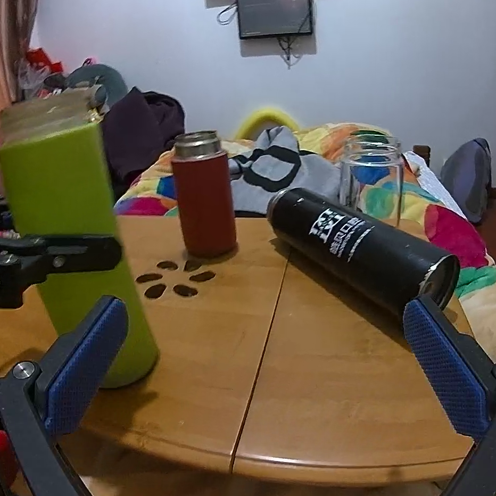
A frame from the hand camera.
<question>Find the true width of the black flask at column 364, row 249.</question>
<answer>6 centimeters.</answer>
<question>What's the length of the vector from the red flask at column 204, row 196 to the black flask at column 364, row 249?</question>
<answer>17 centimeters.</answer>
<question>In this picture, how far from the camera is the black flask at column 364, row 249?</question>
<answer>24 centimeters.</answer>
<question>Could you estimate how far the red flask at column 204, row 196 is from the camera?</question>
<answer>33 centimeters.</answer>
